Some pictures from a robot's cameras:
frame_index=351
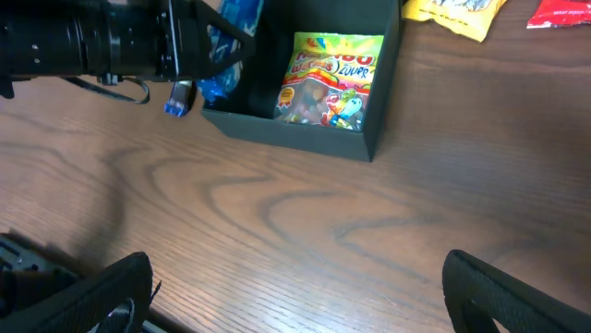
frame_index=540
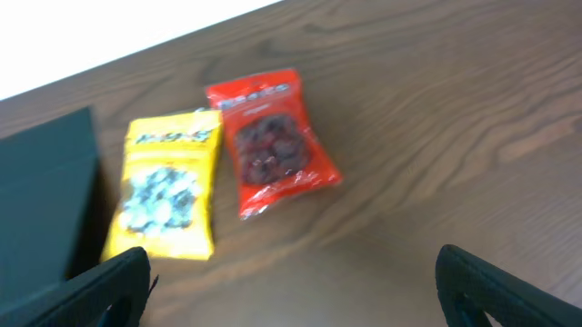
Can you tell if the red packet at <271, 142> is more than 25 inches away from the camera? no
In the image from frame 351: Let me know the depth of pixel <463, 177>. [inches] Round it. The camera is 12 inches from pixel <463, 177>.
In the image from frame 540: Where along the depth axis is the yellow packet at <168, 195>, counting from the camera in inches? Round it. About 12 inches from the camera.
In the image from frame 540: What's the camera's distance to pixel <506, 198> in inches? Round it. Roughly 12 inches from the viewpoint.
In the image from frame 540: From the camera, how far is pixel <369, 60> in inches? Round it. Approximately 16 inches.
